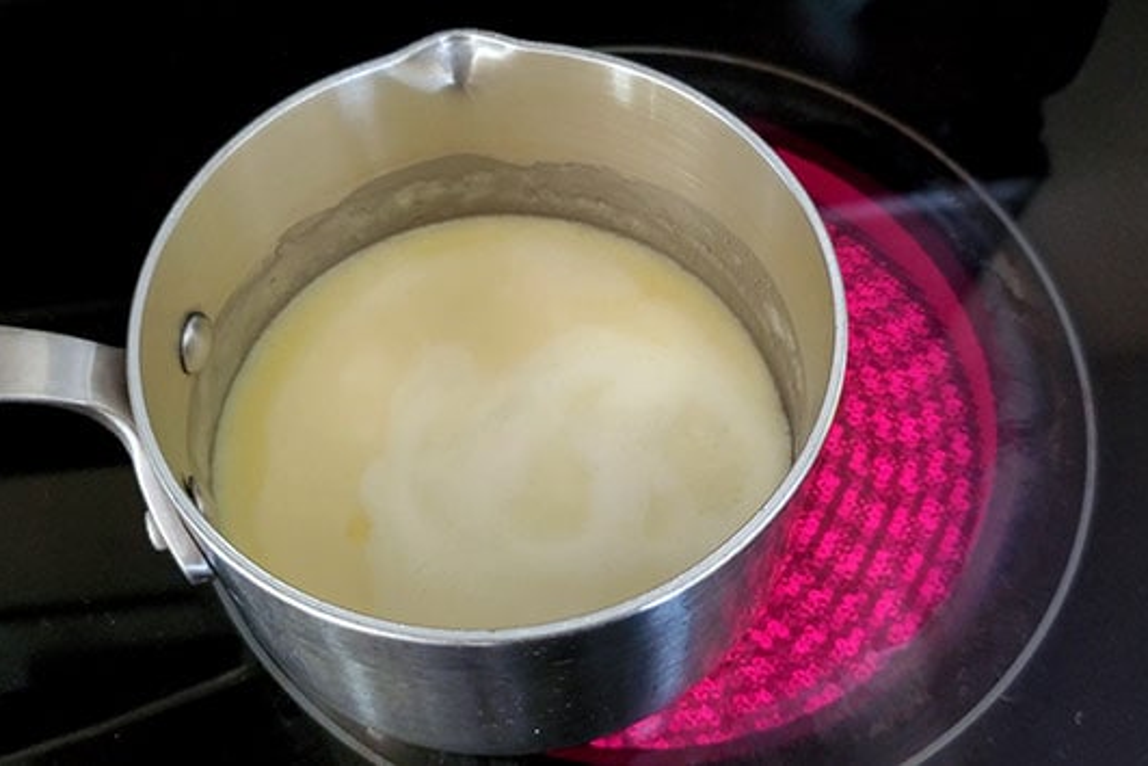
the burner heating element depth estimate	64.4 cm.
